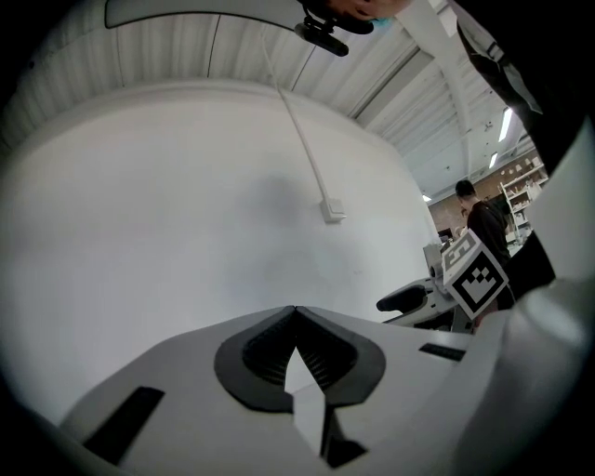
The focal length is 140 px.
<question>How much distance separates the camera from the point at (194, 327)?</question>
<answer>26.4 centimetres.</answer>
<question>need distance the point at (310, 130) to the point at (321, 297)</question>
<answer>88.4 centimetres.</answer>
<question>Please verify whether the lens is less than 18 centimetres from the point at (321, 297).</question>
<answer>No.</answer>
